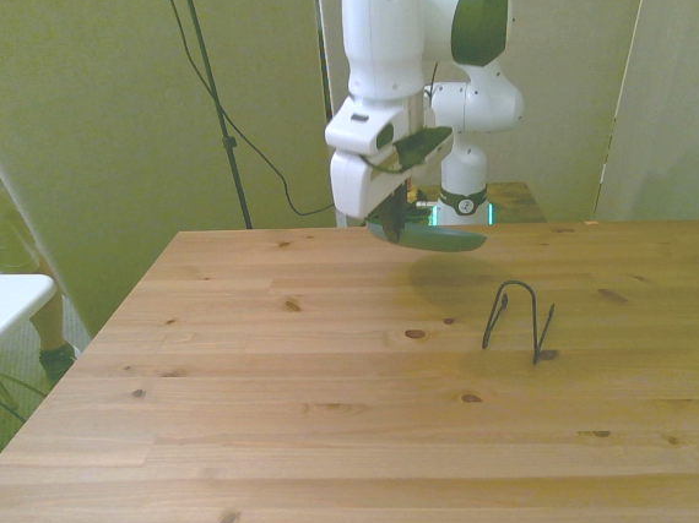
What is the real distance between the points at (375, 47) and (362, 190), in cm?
14.9
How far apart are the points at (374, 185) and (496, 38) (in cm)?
21.3
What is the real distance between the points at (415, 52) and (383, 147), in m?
0.105
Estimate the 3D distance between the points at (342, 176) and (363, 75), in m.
0.110
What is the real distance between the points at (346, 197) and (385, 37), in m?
0.173
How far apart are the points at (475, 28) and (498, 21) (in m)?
0.028
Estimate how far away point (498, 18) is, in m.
0.524
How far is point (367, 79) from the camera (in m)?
0.514
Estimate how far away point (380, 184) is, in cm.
58.0
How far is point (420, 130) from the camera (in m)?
0.631
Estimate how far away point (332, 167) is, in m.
0.539
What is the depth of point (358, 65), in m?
0.510
